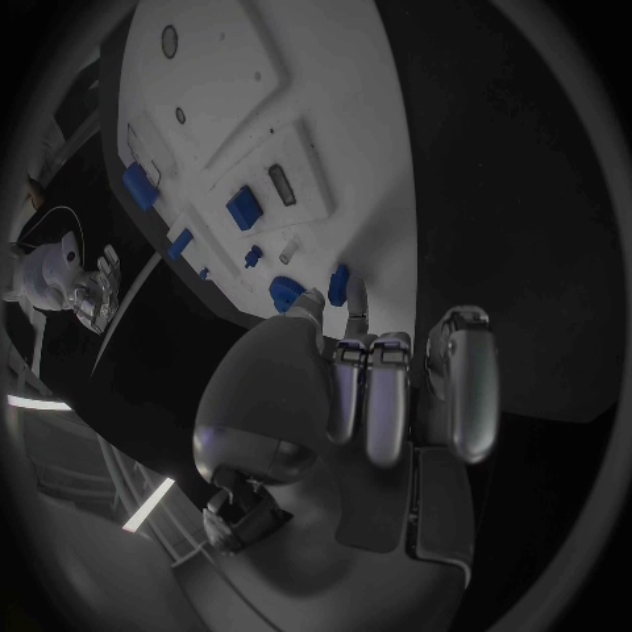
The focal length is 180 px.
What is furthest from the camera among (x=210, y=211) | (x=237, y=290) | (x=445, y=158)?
(x=237, y=290)

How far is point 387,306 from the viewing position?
158 mm

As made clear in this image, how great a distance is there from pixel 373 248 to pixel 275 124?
9.2cm

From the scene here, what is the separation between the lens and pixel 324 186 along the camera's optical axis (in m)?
0.098

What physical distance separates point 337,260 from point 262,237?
81 mm

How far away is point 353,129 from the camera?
0.070 meters

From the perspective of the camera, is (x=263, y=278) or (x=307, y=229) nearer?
(x=307, y=229)

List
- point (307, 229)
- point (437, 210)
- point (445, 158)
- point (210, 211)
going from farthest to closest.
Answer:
point (210, 211) > point (307, 229) > point (437, 210) > point (445, 158)

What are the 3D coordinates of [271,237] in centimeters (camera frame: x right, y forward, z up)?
(-4.6, 16.2, 6.2)

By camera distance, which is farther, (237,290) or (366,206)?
(237,290)

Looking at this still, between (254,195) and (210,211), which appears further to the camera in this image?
(210,211)

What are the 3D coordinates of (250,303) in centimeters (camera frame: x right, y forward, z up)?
(-13.4, 33.4, 2.2)

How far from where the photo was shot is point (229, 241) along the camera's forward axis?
201mm

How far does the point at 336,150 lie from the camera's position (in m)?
0.082

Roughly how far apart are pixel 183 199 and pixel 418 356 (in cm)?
34.4

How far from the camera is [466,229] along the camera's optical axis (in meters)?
0.081

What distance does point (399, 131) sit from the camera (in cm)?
6.1

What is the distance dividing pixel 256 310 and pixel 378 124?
1.078 feet

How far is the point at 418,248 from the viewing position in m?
0.110

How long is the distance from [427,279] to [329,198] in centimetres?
8.8

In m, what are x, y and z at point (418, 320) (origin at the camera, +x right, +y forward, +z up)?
(0.098, 0.161, -0.002)

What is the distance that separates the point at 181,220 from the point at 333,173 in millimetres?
225

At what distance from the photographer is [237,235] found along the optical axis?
6.73 inches
